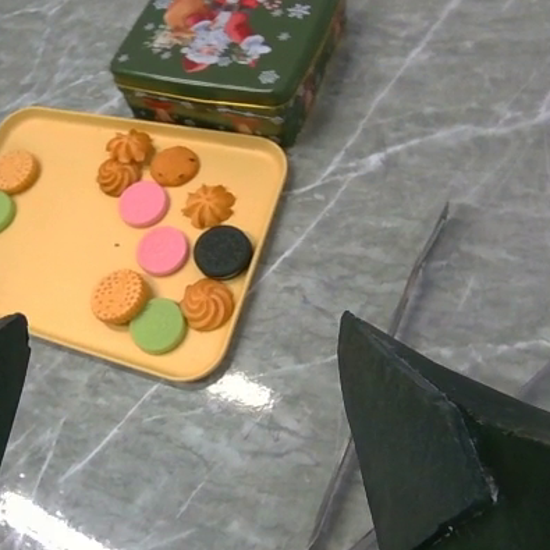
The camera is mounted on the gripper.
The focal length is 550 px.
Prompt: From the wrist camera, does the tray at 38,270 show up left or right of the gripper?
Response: left

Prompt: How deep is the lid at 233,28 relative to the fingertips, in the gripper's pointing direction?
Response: around 36.9 cm

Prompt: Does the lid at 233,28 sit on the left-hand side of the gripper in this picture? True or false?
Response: false

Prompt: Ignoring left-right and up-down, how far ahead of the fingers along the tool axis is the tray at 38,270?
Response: around 22.2 cm

